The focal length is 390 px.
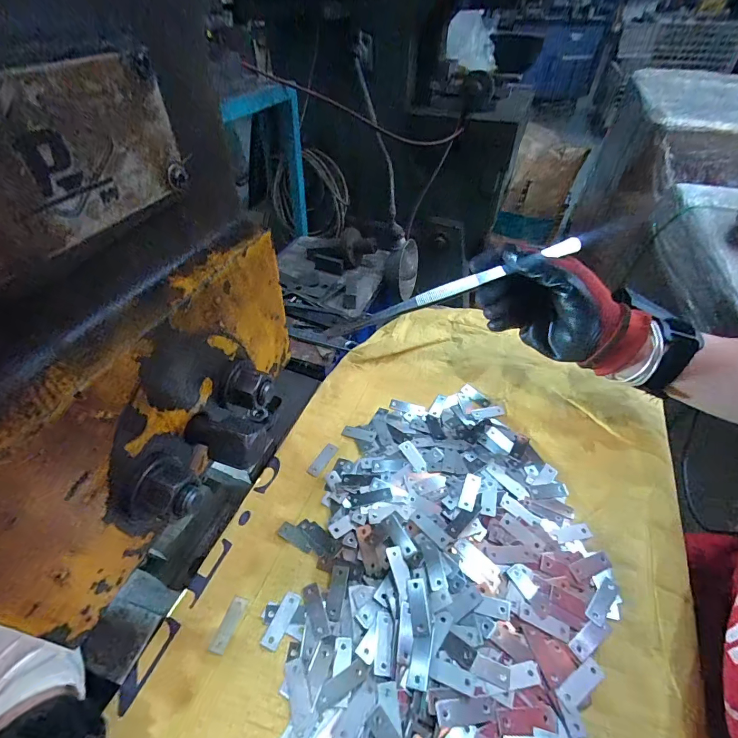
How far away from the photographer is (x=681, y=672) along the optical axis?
0.247 meters

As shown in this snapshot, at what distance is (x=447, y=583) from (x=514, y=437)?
16.0 centimetres

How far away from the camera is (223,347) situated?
0.593ft

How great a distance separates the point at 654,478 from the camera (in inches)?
13.70

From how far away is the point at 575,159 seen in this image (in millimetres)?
1343

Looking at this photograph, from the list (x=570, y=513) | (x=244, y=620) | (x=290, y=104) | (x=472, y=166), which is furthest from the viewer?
(x=472, y=166)

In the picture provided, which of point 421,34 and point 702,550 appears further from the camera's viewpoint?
point 421,34

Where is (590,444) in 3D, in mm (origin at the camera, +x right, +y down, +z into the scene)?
(214, 73, 377)

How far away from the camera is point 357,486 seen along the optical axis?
338 millimetres

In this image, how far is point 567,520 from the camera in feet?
1.065

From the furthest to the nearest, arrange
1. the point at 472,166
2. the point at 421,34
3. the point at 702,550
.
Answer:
the point at 472,166, the point at 421,34, the point at 702,550

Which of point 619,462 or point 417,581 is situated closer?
point 417,581

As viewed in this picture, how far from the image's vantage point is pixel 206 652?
26.2 cm

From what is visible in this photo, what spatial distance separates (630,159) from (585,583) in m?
1.452

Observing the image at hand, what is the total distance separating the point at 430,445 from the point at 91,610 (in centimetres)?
27.9

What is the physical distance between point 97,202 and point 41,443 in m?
0.072

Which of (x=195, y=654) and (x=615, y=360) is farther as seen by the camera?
(x=615, y=360)

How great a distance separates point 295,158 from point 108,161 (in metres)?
1.059

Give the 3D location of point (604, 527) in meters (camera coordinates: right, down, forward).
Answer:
(0.192, 0.130, 0.318)

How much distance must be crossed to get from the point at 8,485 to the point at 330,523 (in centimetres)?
24.2

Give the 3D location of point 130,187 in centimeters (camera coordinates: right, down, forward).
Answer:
(-7.7, -5.9, 12.5)

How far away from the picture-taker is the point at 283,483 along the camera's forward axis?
13.76 inches

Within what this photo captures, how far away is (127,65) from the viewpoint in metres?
0.113
